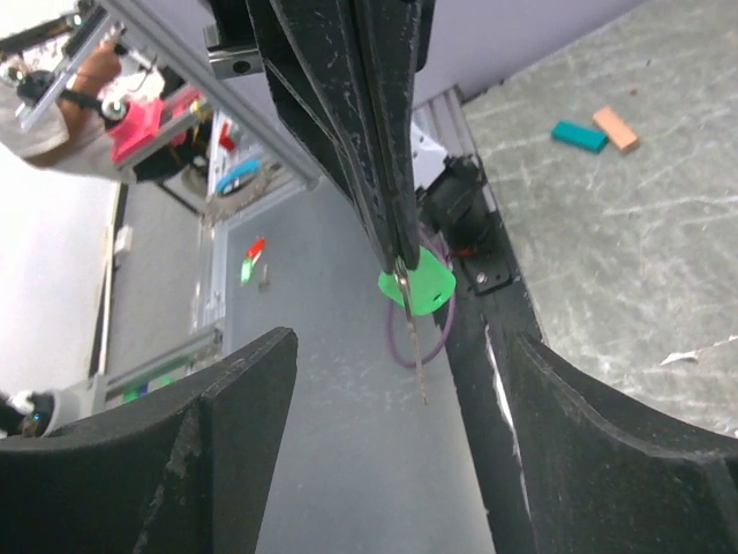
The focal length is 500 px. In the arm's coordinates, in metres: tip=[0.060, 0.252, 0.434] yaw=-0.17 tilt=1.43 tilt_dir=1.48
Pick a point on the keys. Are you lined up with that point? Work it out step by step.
Keys: pixel (416, 285)
Where the gripper would land if lowered straight down: (626, 497)
Offset right in the image ≈ -0.001 m
Offset up in the image ≈ 0.023 m
Image right, in the arm's axes = (cos(yaw), sin(yaw)) = (cos(-0.17), sin(-0.17)) = (0.986, -0.169)
Image up, in the arm's axes = (-sin(yaw), cos(yaw)) = (0.169, 0.986)
Move = offset right * image right + offset up * image up = -0.001 * (0.986, -0.169) + 0.023 * (0.169, 0.986) = (0.003, 0.023) m
Target = tip + move = (0.060, 0.252) + (0.003, 0.023) = (0.063, 0.275) m
Length of the move = sqrt(0.003^2 + 0.023^2) = 0.023 m
Lined up (within 0.02 m)? 0.023 >= 0.02, so no
